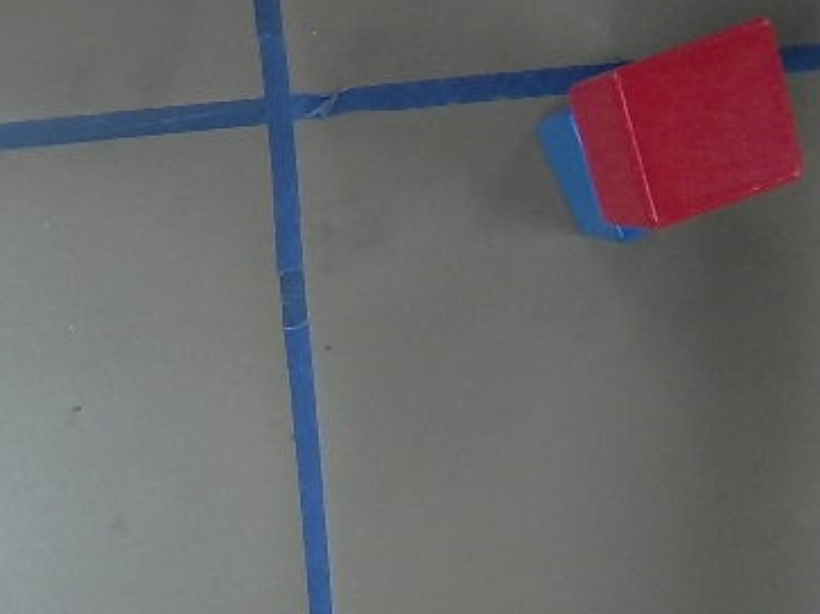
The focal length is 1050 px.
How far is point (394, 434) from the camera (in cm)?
43.8
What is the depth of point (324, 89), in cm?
40.4
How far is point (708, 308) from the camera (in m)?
0.427
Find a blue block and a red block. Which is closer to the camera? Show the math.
Blue block: pixel (570, 172), depth ≈ 39.0 cm
Red block: pixel (690, 120), depth ≈ 32.1 cm
Comparison: 32.1 < 39.0
Closer: red block
